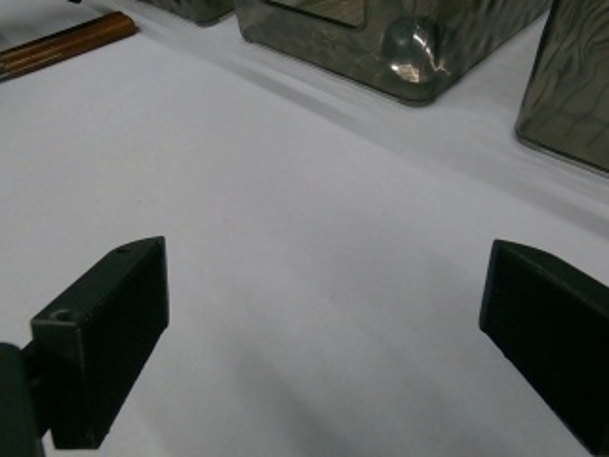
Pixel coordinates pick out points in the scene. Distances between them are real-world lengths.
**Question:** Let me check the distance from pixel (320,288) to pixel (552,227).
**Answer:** 8.7 centimetres

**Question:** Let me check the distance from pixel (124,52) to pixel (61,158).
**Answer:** 11.6 centimetres

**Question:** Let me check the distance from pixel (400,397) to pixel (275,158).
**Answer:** 11.7 centimetres

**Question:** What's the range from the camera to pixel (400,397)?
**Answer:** 11.8 centimetres

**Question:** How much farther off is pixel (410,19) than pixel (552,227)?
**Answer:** 2.8 centimetres

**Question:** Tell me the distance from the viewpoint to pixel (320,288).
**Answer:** 14.6 centimetres

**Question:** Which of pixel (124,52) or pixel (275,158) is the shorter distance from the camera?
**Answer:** pixel (275,158)

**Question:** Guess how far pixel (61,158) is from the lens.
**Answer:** 21.8 centimetres

